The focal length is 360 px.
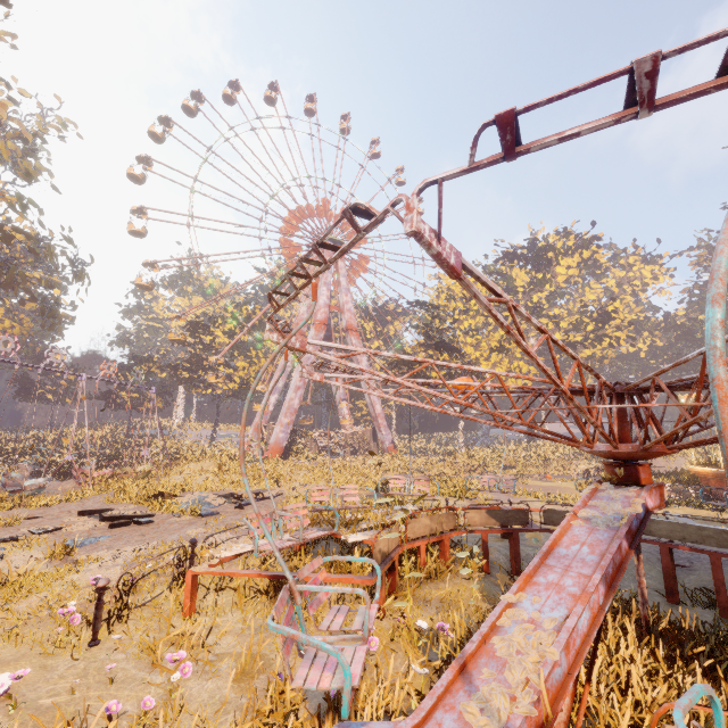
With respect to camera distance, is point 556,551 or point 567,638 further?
point 556,551

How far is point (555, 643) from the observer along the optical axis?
9.08 ft

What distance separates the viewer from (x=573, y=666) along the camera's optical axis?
9.41 feet

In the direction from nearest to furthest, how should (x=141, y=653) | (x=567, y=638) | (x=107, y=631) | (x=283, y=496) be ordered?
(x=567, y=638), (x=141, y=653), (x=107, y=631), (x=283, y=496)

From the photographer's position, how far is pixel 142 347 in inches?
2908

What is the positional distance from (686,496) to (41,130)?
53.0 metres

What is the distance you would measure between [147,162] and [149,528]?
3930 centimetres

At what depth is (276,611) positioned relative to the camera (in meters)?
2.11

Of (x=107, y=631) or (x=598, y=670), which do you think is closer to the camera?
(x=598, y=670)

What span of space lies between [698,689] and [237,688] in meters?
4.19

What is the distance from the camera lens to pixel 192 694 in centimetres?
378

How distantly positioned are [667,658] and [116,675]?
6107 mm

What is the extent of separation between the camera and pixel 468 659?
9.30 ft

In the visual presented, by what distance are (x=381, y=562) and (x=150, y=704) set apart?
3.32 m

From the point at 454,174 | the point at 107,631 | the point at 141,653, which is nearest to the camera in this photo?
the point at 454,174

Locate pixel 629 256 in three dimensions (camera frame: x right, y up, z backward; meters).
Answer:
(45.17, 18.28, -61.91)

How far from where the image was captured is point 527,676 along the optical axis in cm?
261

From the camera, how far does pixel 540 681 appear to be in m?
2.46

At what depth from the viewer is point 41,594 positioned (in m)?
6.03

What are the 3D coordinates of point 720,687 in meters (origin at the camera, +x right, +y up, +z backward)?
(3.55, -3.22, -3.63)

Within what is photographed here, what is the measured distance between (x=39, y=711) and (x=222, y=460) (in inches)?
1082

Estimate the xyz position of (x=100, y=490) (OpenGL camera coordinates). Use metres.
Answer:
(-12.89, -6.21, -17.81)

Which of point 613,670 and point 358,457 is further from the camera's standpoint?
point 358,457
